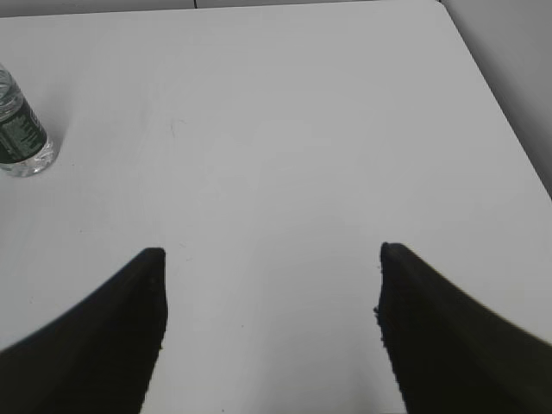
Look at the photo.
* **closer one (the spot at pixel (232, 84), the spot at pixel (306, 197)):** spot at pixel (306, 197)
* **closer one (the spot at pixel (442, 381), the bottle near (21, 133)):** spot at pixel (442, 381)
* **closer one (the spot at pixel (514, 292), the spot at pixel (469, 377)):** spot at pixel (469, 377)
